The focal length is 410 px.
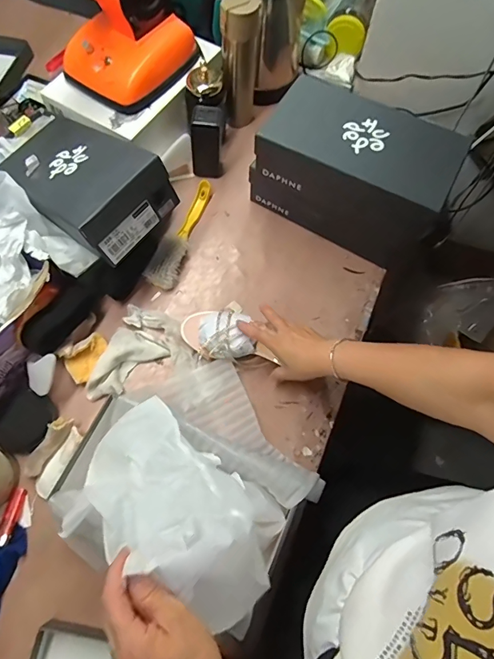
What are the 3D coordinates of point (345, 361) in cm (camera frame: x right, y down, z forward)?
(12.3, 4.0, 52.5)

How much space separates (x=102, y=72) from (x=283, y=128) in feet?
1.18

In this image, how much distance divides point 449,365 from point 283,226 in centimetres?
45.9

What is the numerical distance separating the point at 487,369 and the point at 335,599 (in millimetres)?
265

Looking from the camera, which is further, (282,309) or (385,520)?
(282,309)

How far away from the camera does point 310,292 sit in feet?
2.46

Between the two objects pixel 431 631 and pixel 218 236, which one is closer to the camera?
pixel 431 631

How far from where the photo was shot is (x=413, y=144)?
623 millimetres

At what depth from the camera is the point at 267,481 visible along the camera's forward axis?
554 mm

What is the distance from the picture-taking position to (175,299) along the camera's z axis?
28.96 inches

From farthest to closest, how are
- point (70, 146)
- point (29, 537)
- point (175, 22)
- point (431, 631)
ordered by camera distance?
point (175, 22), point (70, 146), point (29, 537), point (431, 631)

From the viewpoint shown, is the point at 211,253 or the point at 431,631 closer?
the point at 431,631

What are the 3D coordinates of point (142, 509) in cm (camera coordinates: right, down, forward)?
(-10.8, 18.3, 42.2)

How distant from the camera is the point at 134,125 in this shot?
73.3cm

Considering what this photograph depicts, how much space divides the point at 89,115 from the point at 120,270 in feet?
1.00

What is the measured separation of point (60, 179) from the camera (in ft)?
2.06

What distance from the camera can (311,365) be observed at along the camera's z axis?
577mm

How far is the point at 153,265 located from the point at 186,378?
0.711 ft

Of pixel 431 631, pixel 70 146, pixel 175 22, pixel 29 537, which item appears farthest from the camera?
pixel 175 22

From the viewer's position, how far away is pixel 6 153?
2.402ft

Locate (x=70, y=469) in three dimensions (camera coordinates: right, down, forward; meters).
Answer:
(-0.240, 0.189, 0.556)

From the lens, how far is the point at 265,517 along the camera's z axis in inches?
21.80

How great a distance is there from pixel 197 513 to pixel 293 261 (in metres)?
0.48
